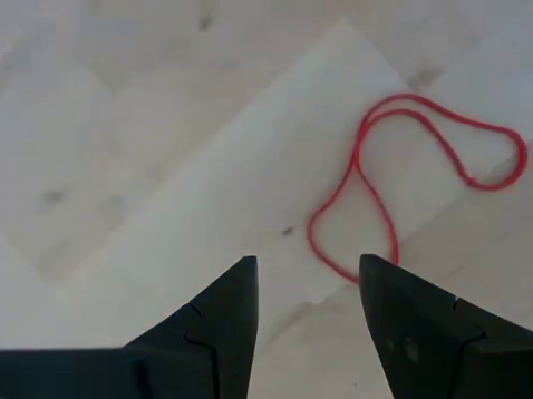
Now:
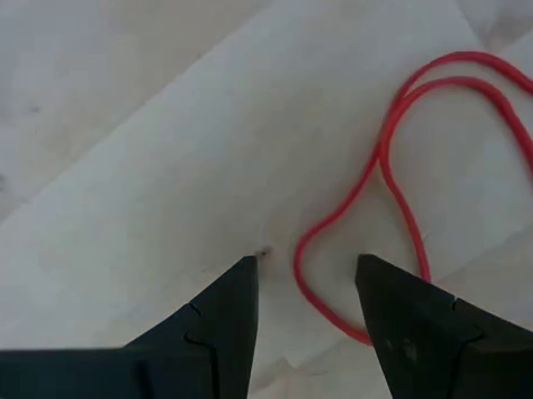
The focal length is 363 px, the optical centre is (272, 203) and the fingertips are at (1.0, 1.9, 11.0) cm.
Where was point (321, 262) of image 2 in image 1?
[326, 234]
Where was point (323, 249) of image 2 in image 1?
[326, 225]
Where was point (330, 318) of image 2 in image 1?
[338, 271]
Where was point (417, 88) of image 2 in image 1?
[373, 118]
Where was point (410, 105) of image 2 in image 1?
[370, 128]
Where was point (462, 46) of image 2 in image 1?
[398, 90]
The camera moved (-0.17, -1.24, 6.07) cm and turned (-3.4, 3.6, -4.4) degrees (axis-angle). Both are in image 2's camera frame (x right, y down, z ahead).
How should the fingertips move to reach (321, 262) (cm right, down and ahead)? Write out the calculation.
In image 1: (326, 234)
Lens distortion: small
Without the rotation = (326, 234) rotated by (3.4, -3.6, 4.4) degrees = (301, 215)
Disparity in y = 215 - 262 = -47 px
Pixels from centre = 215 - 203 = 12 px
Depth = (focal length · move down - pixels from centre · move ahead) / disparity = (363 · (-1.24) - 12 · 6.07) / (-47) = (-450.12 - 72.84) / (-47) = -522.96 / (-47) = 11.1 cm
Right of the camera = (x - centre x) · depth / focal length = (321 - 272) · 11.1 / 363 = 1.5 cm
Down from the camera = (y - centre y) · depth / focal length = (262 - 203) · 11.1 / 363 = 1.8 cm
From the fingertips = (right, down, depth) - fingertips = (1.5, 1.8, 11.1) - (1.0, 1.9, 11.0) = (0.5, -0.1, 0.1) cm
Between the fingers? yes
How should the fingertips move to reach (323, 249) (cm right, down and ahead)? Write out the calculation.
In image 1: (326, 225)
Lens distortion: small
Without the rotation = (326, 225) rotated by (3.4, -3.6, 4.4) degrees = (302, 207)
Disparity in y = 207 - 249 = -42 px
Pixels from centre = 207 - 203 = 4 px
Depth = (focal length · move down - pixels from centre · move ahead) / disparity = (363 · (-1.24) - 4 · 6.07) / (-42) = (-450.12 - 24.28) / (-42) = -474.4 / (-42) = 11.3 cm
Right of the camera = (x - centre x) · depth / focal length = (323 - 272) · 11.3 / 363 = 1.6 cm
Down from the camera = (y - centre y) · depth / focal length = (249 - 203) · 11.3 / 363 = 1.4 cm
From the fingertips = (right, down, depth) - fingertips = (1.6, 1.4, 11.3) - (1.0, 1.9, 11.0) = (0.6, -0.5, 0.3) cm
Between the fingers? yes
